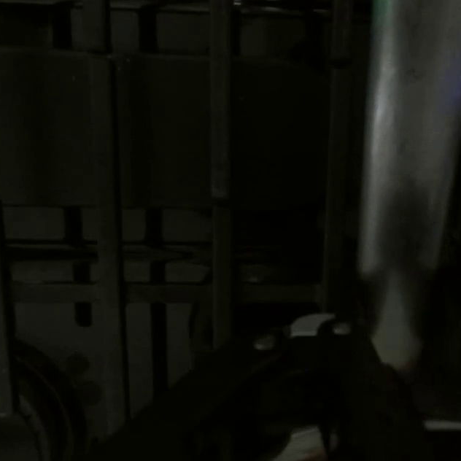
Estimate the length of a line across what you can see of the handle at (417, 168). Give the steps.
True span ≈ 2.4 cm
Edge pixels: (364, 160), (454, 175)
Span in the image = √((454 − 364)² + (175 − 160)²) = 91 px
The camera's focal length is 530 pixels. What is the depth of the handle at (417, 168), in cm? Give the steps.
Depth = focal length × true span / span in the image = 530 × 2.4 / 91 = 14.0 cm
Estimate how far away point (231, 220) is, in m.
0.240
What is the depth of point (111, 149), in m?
0.229
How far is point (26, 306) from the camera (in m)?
0.298
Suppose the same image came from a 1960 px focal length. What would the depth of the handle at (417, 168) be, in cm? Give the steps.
Depth = focal length × true span / span in the image = 1960 × 2.4 / 91 = 51.7 cm
